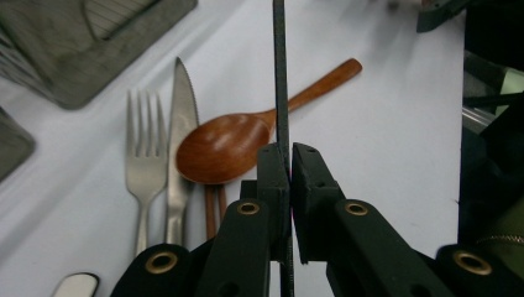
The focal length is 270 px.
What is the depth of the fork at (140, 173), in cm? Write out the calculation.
Real size ≈ 2.3 cm
Endpoints: (126, 173), (166, 173)
Size in pixels = 166 - 126 = 40 px
Depth = focal length · real size / size in pixels = 270 · 2.3 / 40 = 15.5 cm
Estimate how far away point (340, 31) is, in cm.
26.8
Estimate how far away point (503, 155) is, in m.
0.30
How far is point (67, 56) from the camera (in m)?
0.14
